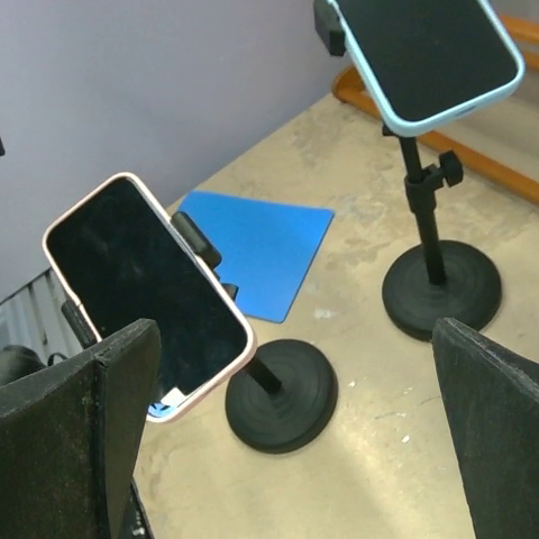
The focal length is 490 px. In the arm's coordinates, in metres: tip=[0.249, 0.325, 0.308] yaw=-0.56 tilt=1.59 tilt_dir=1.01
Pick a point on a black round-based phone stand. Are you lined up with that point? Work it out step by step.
Black round-based phone stand: pixel (283, 390)
Spot straight below the gripper: (432, 536)
Offset right in the picture ≈ -0.112 m
Offset up in the picture ≈ 0.127 m
Picture right, in the arm's axes = (cos(yaw), sin(yaw)) = (cos(-0.56), sin(-0.56)) = (0.847, -0.531)
Picture up, in the arm's axes = (-sin(yaw), cos(yaw)) = (0.531, 0.847)
Move = offset right · picture right + offset up · picture up = -0.112 · (0.847, -0.531) + 0.127 · (0.531, 0.847) = (-0.027, 0.167) m
Goal = tip + move = (0.249, 0.325) + (-0.027, 0.167) = (0.222, 0.492) m
Distance to move = √((-0.027)² + 0.167²) = 0.169 m
Lined up (within 0.02 m)? 0.169 ≥ 0.02, so no
